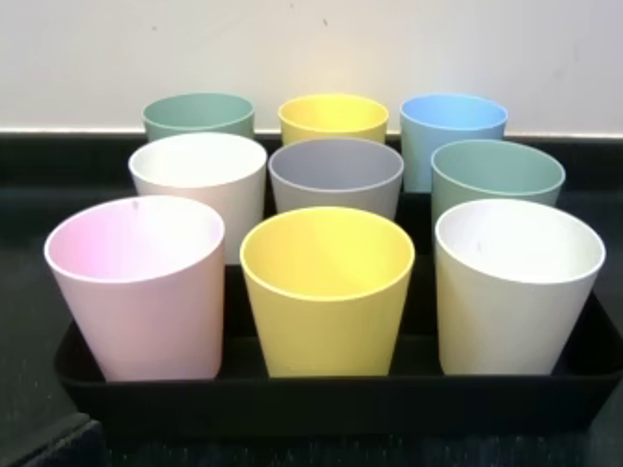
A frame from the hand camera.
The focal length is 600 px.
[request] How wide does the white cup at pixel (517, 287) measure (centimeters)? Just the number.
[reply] 6.6
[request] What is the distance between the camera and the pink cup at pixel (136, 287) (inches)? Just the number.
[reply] 9.7
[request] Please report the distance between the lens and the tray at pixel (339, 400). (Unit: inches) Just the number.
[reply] 10.6
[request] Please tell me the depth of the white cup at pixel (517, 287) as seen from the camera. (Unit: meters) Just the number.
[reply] 0.247
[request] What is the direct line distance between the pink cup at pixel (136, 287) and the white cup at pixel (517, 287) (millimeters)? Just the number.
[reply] 156
